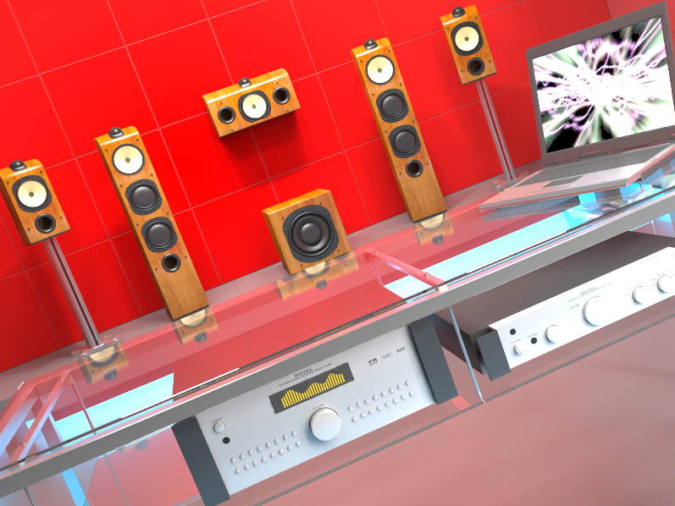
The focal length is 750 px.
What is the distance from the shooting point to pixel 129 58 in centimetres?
436

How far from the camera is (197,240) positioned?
455cm

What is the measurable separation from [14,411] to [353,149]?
138 inches

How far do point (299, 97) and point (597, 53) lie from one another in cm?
314

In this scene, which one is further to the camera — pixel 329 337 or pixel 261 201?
pixel 261 201

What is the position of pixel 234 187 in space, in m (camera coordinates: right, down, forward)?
(-0.62, -0.40, 4.55)

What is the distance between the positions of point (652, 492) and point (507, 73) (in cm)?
365

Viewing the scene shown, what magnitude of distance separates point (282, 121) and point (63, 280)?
157 centimetres

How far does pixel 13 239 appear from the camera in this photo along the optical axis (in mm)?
4353

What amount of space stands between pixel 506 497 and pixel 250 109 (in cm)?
303

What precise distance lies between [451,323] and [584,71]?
26.5 inches

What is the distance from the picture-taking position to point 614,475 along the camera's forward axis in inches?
67.4

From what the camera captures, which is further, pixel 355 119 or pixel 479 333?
pixel 355 119

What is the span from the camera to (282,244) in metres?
4.03

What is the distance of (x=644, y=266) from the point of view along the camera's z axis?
1.27 metres

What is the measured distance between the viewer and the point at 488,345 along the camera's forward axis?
122cm

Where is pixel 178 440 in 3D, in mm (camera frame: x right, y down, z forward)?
(-237, 280, 1135)

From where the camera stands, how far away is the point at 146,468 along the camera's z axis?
146cm

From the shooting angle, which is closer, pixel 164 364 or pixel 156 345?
pixel 164 364

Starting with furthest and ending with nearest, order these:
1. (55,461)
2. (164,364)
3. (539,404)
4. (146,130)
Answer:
(146,130), (539,404), (164,364), (55,461)

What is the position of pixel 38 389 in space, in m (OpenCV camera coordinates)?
(-0.57, 0.26, 1.46)

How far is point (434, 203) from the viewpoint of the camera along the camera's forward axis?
13.9 ft

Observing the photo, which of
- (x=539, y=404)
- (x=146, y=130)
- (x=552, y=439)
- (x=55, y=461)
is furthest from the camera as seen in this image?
(x=146, y=130)
